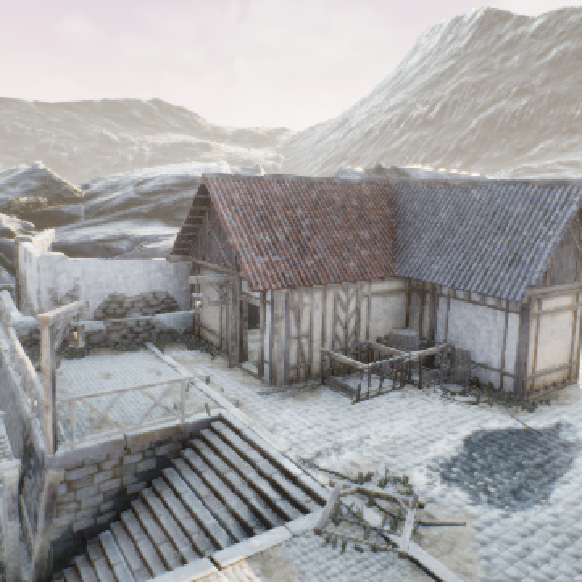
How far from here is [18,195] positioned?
2947 cm

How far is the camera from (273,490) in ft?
35.2

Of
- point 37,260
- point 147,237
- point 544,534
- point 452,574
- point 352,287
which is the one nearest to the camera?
point 452,574

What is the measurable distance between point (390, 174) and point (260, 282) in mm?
24666

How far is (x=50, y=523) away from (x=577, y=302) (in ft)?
48.9

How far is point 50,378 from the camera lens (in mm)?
10694

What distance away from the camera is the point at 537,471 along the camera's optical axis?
438 inches

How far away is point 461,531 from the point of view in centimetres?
917

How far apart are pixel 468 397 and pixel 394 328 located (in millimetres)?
3218

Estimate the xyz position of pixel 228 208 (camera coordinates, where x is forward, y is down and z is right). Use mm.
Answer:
(15048, -2460, -1868)

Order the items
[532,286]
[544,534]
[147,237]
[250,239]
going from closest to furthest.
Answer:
[544,534], [532,286], [250,239], [147,237]

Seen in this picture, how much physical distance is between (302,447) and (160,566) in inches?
144

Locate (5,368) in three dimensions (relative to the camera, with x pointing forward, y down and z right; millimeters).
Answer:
(16566, 2425, -9134)

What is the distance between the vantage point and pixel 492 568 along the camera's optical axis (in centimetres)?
835

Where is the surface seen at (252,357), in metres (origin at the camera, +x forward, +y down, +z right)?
(17.53, 2.17, -1.32)

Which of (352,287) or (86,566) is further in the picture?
(352,287)

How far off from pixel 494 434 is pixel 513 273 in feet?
13.8

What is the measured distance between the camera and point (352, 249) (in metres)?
16.4

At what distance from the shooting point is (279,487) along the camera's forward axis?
10659 mm

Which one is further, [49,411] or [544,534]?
[49,411]

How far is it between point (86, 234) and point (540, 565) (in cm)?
2521

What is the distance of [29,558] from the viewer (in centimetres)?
1220

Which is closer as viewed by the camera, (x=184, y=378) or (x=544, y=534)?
(x=544, y=534)
